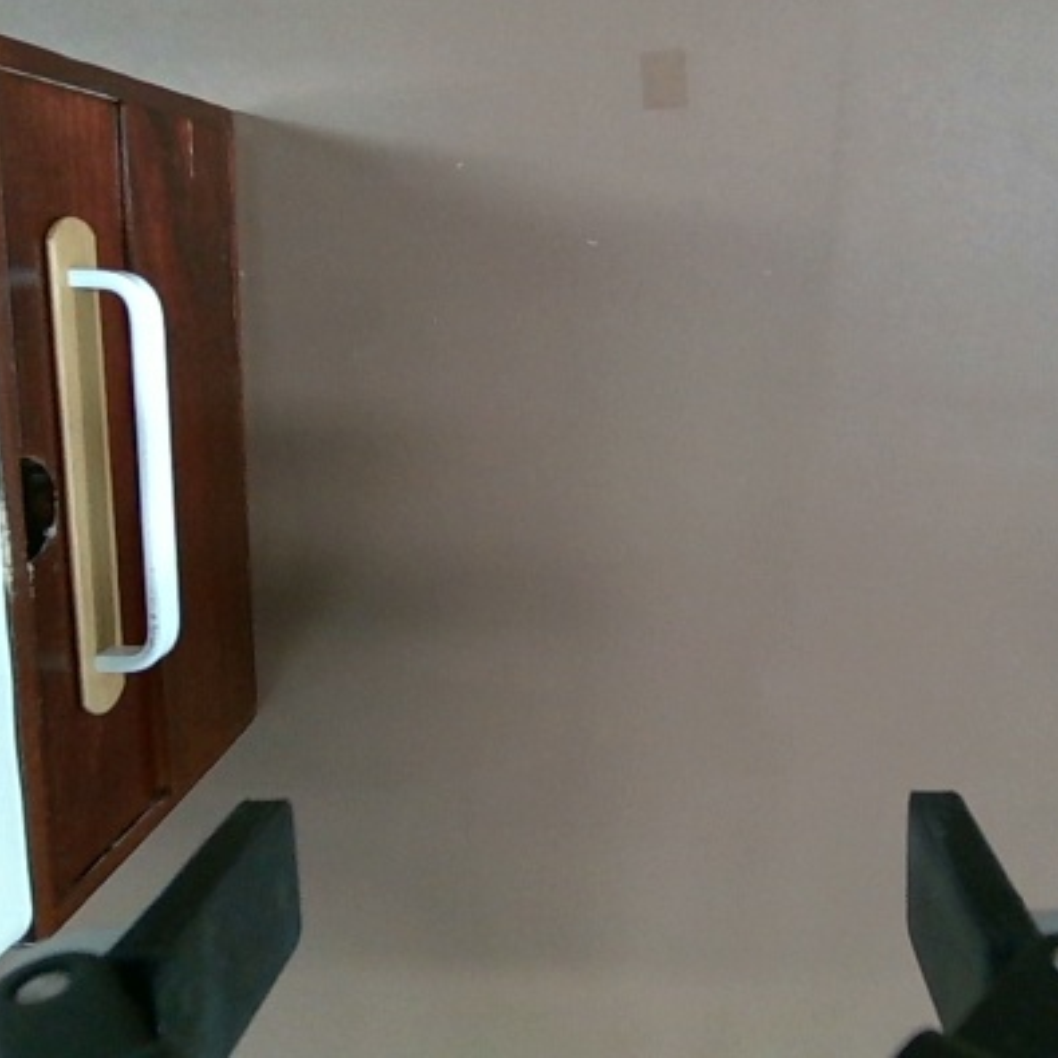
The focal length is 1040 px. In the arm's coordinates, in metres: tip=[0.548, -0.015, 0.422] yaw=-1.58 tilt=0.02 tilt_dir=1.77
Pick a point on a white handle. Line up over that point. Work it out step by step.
White handle: at (145, 464)
Where the gripper would land: (657, 397)
Error right in the image: about -0.211 m
Error up in the image: about -0.006 m
Image right, in the arm's axes = (cos(yaw), sin(yaw)) = (cos(-1.58), sin(-1.58)) = (-0.009, -1.000)
Image up, in the arm's axes = (-sin(yaw), cos(yaw)) = (1.000, -0.009)
Move = error right * image right + error up * image up = -0.211 * (-0.009, -1.000) + (-0.006) * (1.000, -0.009) = (-0.004, 0.211) m
Goal = tip + move = (0.548, -0.015) + (-0.004, 0.211) = (0.544, 0.196) m
Distance to move = sqrt((-0.004)^2 + 0.211^2) = 0.211 m
Lined up before the move (within 0.02 m)? 0.211 >= 0.02, so no
